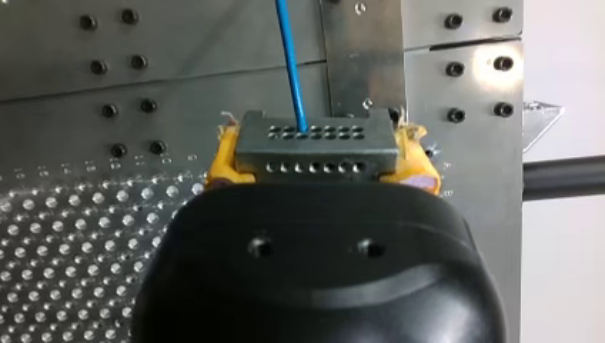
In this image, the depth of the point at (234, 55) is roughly 12 inches.
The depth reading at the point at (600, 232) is 13 inches.
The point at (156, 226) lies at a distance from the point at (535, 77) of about 12 inches.
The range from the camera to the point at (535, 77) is 12 inches.
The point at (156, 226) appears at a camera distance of 13 inches.
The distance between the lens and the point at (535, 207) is 13 inches.
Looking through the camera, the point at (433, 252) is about 3 inches away.
